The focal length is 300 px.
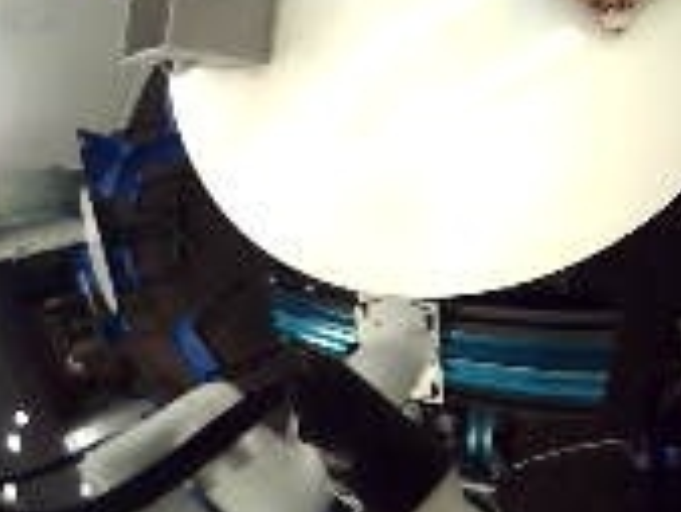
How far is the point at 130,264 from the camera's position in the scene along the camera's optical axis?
2571 millimetres

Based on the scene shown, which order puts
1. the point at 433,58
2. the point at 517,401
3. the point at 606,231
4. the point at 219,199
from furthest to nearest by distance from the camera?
1. the point at 219,199
2. the point at 517,401
3. the point at 433,58
4. the point at 606,231

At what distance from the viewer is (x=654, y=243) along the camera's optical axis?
1.890 ft

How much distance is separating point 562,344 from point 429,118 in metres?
0.322

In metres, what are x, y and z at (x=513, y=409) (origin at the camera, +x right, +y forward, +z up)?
(0.233, 0.388, -0.240)

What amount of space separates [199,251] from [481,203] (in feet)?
8.517

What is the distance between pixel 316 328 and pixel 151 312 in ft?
14.408

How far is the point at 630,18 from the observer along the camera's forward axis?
116 mm

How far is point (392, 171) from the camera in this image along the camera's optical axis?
0.316 m

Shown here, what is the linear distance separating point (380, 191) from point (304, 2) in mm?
283

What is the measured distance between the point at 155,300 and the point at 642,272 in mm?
4552

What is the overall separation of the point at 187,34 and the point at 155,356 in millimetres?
5643

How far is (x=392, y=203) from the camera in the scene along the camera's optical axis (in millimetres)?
329

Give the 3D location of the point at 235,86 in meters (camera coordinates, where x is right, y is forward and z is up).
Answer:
(-0.189, 0.448, 0.270)

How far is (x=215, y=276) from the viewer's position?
2.434 m

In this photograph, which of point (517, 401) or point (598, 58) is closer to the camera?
point (598, 58)

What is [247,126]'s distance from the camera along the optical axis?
452 mm

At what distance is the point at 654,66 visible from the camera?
123 millimetres

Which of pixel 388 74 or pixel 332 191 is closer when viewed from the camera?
pixel 388 74

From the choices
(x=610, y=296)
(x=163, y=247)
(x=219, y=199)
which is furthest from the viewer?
(x=163, y=247)

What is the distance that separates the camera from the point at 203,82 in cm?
51.0

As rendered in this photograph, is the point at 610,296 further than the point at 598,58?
Yes

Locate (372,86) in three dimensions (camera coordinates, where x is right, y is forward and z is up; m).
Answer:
(0.031, 0.295, 0.184)
